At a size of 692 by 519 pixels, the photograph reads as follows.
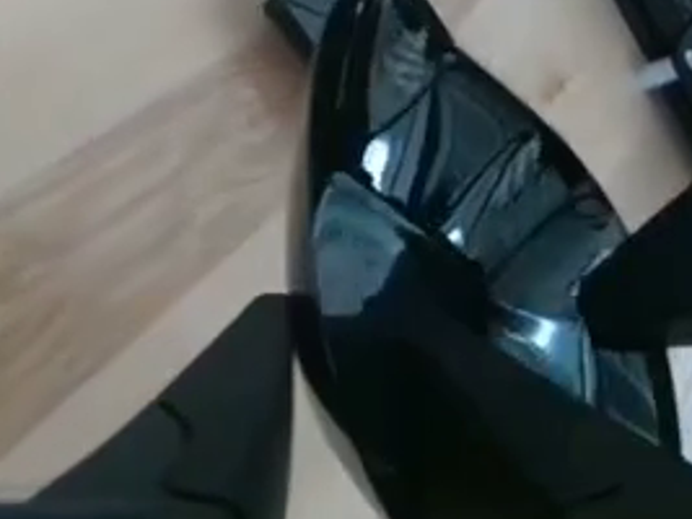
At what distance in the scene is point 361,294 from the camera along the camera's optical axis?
0.10 meters

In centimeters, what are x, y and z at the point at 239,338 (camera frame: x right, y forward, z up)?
(-1.2, 9.1, -0.8)

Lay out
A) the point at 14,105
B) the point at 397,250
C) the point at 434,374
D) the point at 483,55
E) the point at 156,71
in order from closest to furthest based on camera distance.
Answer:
1. the point at 434,374
2. the point at 397,250
3. the point at 14,105
4. the point at 156,71
5. the point at 483,55

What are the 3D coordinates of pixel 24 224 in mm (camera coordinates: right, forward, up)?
(-75, 190, 8)

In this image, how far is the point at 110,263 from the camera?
0.671 feet

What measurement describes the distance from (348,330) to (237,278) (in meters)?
0.14

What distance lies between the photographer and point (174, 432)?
69mm

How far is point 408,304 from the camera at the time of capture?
109mm

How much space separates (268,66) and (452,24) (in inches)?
4.05

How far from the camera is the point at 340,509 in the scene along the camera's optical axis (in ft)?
0.79

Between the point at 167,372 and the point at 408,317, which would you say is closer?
the point at 408,317

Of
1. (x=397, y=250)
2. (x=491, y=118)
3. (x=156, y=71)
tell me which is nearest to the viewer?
(x=397, y=250)

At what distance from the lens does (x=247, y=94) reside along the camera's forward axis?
0.810 feet

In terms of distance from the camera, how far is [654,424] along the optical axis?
147 mm

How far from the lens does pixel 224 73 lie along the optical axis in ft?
0.79

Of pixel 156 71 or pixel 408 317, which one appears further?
pixel 156 71

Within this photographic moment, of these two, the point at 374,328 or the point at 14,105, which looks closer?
the point at 374,328

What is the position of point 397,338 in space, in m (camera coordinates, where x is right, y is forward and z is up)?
(0.006, 0.101, -0.009)

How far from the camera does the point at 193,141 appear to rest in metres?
0.23

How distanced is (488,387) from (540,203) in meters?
0.07

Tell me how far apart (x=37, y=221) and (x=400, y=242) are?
114 millimetres

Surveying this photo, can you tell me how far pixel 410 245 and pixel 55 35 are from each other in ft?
0.45

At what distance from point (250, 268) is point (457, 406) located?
0.16 metres
